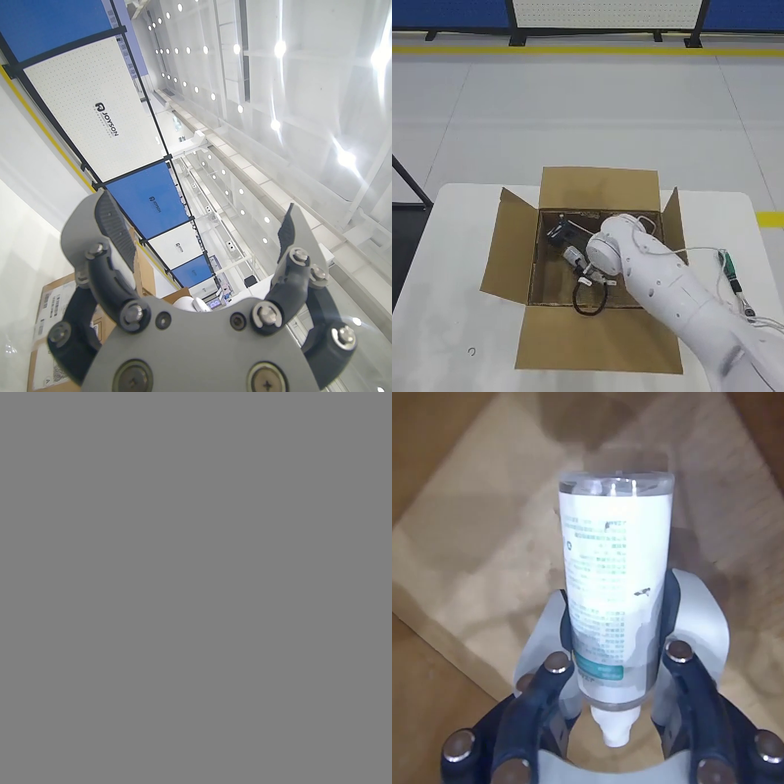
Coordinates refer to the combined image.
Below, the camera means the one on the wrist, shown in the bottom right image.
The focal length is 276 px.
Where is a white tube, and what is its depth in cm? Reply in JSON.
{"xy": [612, 576], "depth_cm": 8.9}
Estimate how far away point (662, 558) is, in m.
0.097
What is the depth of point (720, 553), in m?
0.147
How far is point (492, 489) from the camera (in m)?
0.137
